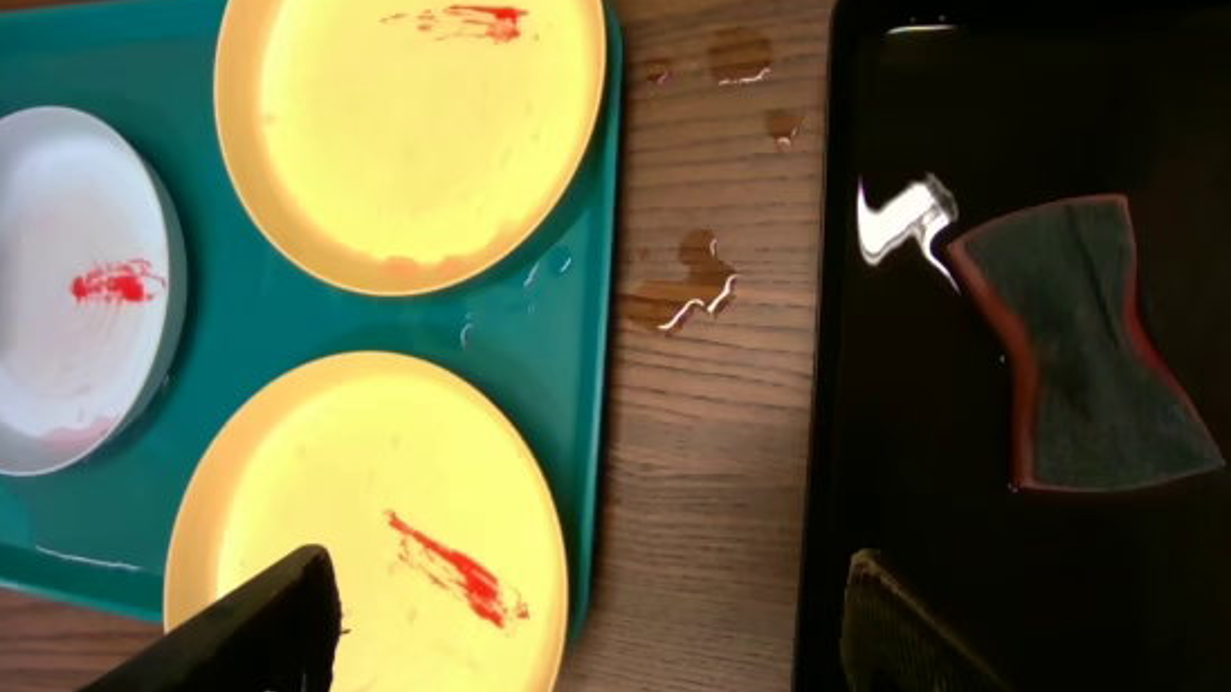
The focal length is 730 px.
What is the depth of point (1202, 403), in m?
0.23
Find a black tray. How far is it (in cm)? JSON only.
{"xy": [1115, 75], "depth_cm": 24.6}
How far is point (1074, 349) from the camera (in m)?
0.22
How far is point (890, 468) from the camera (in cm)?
25.6
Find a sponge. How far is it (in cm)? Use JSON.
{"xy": [1110, 432], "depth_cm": 21.6}
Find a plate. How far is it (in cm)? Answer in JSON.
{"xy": [416, 46], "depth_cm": 31.6}
